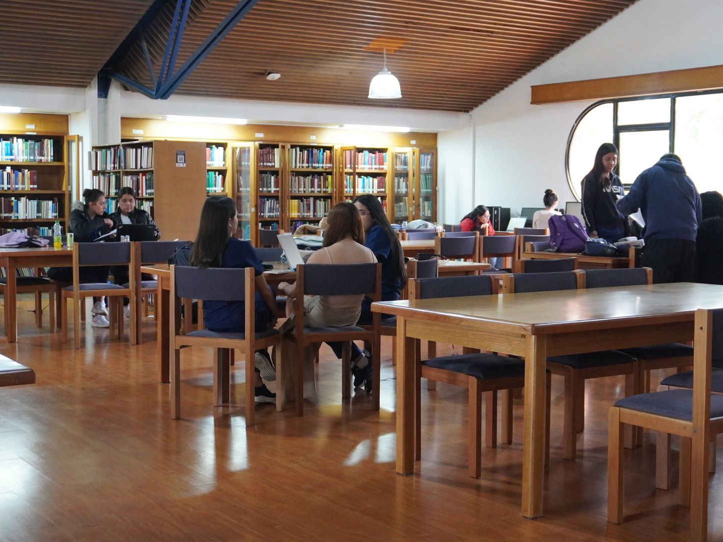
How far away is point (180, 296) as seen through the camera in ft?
14.5

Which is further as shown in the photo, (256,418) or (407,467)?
(256,418)

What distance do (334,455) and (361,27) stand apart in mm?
7556

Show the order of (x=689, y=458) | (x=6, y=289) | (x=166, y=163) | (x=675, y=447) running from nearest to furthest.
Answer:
1. (x=689, y=458)
2. (x=675, y=447)
3. (x=6, y=289)
4. (x=166, y=163)

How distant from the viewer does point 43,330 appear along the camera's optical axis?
7.63 m

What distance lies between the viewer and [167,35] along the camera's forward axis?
9.95 meters

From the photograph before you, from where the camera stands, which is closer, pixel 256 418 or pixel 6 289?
pixel 256 418

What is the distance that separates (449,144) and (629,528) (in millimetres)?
11577

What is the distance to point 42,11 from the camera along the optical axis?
8.96m

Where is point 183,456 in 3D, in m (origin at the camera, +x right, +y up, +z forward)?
(-0.74, -0.77, 3.83)

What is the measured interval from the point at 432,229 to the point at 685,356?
21.1ft

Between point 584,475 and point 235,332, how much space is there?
6.02 ft

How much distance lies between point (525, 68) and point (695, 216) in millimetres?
7270

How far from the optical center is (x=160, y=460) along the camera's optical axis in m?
3.77

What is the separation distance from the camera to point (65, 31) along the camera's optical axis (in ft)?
30.9

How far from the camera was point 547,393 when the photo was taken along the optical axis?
3566mm

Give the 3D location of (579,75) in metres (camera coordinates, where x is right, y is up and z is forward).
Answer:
(2.87, 2.58, 11.90)

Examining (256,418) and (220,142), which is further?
(220,142)

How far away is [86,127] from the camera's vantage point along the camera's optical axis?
11.0 metres

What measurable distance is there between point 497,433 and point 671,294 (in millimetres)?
976

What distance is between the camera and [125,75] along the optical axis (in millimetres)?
10957

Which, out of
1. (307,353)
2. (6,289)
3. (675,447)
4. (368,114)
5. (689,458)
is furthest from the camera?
(368,114)

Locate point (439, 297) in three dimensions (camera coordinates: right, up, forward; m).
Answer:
(0.33, -0.11, 3.82)
